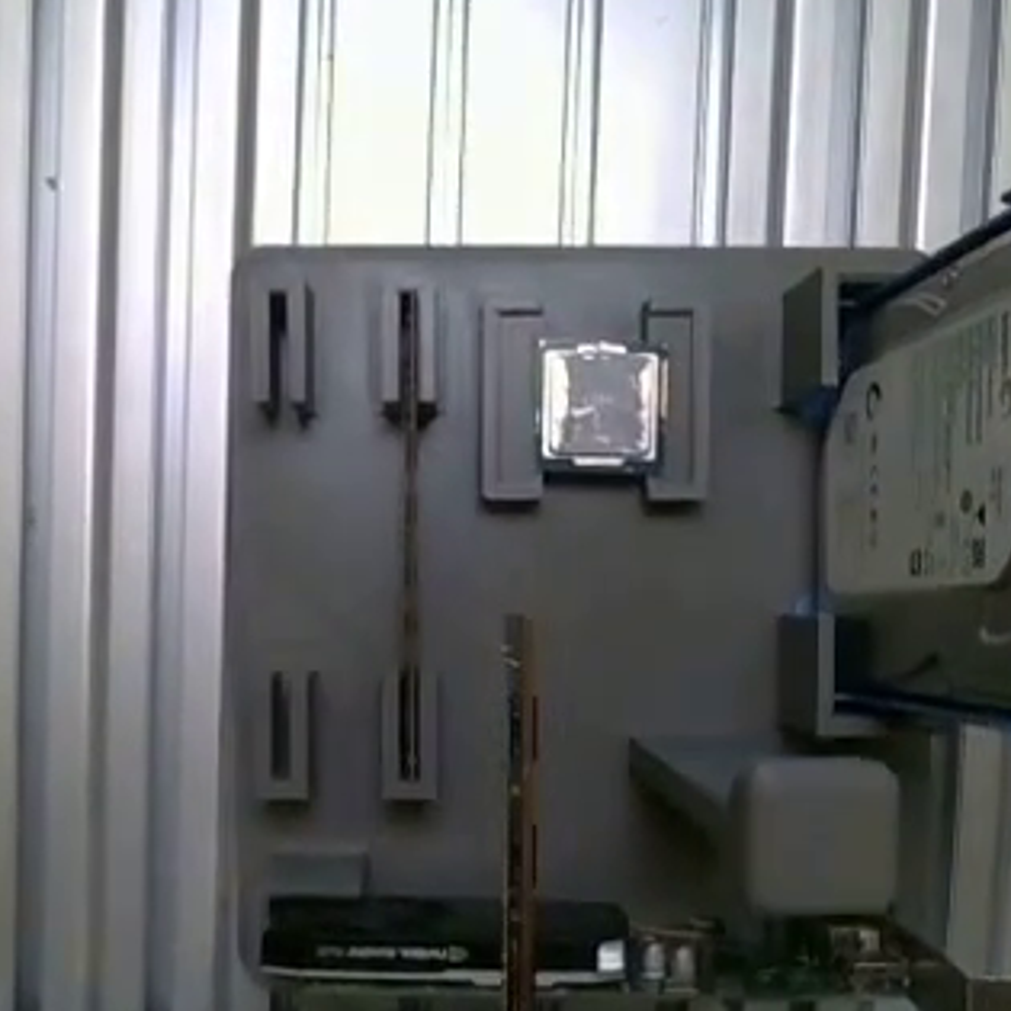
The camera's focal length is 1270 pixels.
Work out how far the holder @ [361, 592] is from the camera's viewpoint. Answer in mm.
around 367 millimetres
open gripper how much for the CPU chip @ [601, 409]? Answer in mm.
around 35 millimetres
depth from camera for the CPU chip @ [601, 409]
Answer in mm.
around 353 millimetres
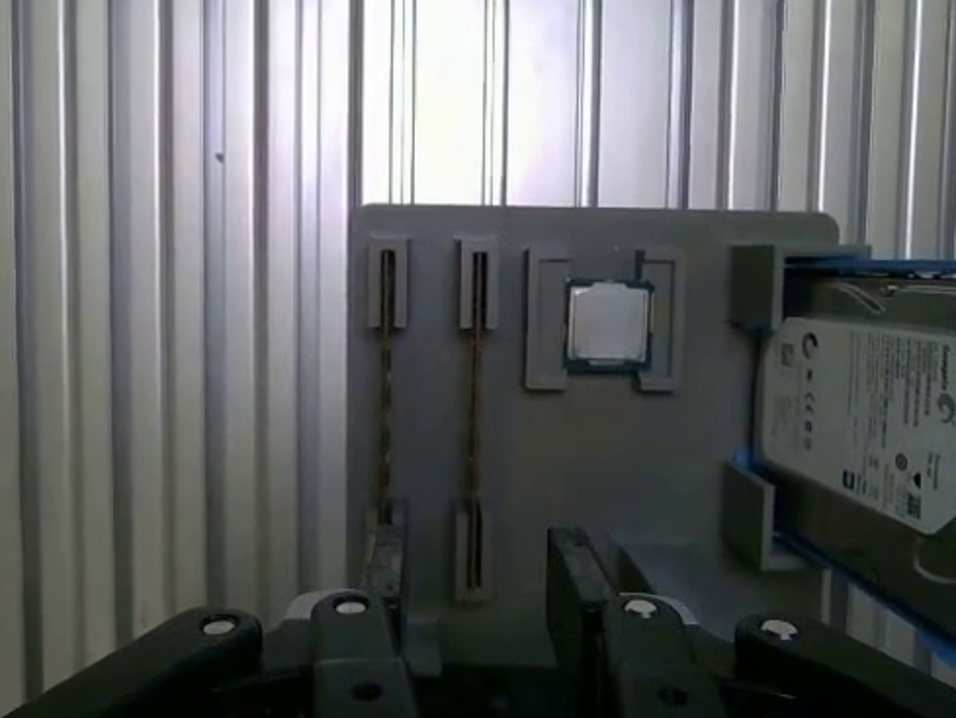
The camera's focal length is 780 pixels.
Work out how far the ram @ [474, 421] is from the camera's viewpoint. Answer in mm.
around 321 millimetres
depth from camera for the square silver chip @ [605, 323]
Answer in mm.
around 310 millimetres
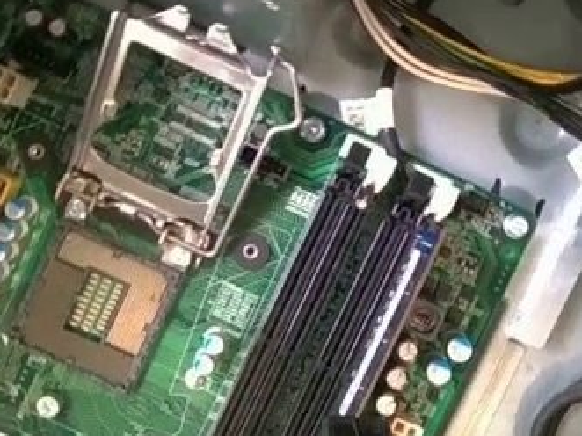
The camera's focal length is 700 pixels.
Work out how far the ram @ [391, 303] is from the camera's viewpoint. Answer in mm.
around 204 millimetres
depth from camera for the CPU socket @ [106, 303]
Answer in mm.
around 223 millimetres
